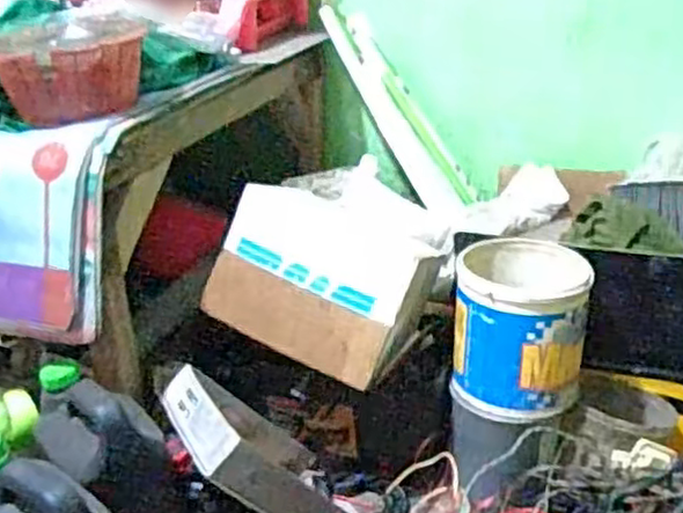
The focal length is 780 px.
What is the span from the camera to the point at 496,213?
1348 millimetres

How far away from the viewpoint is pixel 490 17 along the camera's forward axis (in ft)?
4.600

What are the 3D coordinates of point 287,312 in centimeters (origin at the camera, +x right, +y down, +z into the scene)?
(-7.0, 7.3, 103.2)

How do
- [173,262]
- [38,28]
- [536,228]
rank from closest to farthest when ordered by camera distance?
[38,28] → [173,262] → [536,228]

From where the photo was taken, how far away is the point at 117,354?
1.015 metres

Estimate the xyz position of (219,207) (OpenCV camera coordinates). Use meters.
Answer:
(-0.186, -0.075, 1.189)

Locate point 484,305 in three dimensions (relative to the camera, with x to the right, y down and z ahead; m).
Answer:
(0.183, 0.061, 0.989)

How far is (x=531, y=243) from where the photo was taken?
114.6cm

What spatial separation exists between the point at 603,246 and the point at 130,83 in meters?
0.701

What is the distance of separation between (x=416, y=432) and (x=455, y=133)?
607 mm

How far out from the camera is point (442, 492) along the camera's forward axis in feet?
3.750

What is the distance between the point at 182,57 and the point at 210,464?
0.551m

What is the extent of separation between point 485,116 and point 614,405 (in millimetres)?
593

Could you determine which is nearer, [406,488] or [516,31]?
[406,488]

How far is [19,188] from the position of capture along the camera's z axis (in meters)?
0.897

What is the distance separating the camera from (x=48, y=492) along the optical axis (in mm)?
767

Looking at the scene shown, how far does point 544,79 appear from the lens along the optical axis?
1401 mm

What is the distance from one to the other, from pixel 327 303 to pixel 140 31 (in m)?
0.419

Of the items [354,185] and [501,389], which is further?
[354,185]

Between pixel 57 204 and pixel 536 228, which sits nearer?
pixel 57 204

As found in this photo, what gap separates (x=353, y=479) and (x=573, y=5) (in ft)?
2.899

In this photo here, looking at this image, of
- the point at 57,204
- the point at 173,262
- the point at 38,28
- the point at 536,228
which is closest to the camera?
the point at 57,204

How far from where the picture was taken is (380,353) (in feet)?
3.368
